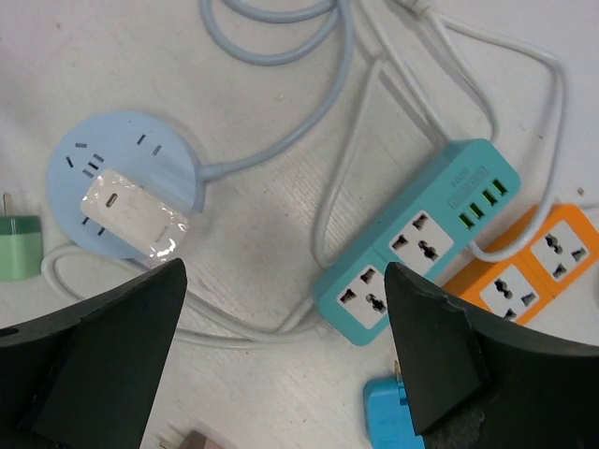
Prompt: How far is the green plug seen at (21, 250) in front of your fingers, counting only the gripper's forward direction?
Response: Counting only the direction the gripper points, the green plug seen at (21, 250) is ahead of the jaw tips by 6.4 cm.

Prompt: Give the horizontal offset in the image from the fingertips to the green plug seen at (21, 250).
Response: The left/right gap between the gripper fingers and the green plug seen at (21, 250) measures 18.5 cm to the left.

